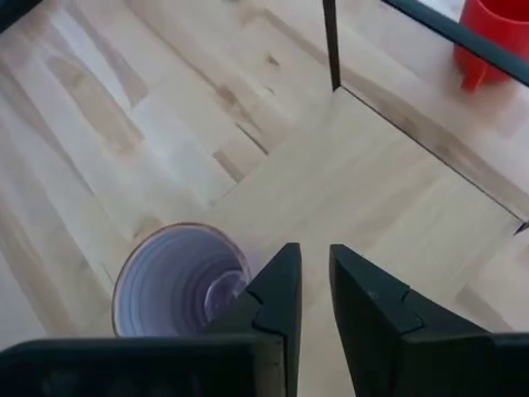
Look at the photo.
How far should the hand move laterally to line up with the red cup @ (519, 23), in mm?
Best guess: 172 mm to the right.
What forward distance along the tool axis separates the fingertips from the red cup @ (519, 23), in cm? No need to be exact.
That'd be 22 cm.
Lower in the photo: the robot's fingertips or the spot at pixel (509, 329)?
The spot at pixel (509, 329) is lower in the photo.
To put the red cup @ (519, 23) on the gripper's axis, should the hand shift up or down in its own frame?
The gripper should go up.
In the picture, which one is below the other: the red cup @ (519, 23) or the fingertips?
In the picture, the fingertips are below the red cup @ (519, 23).
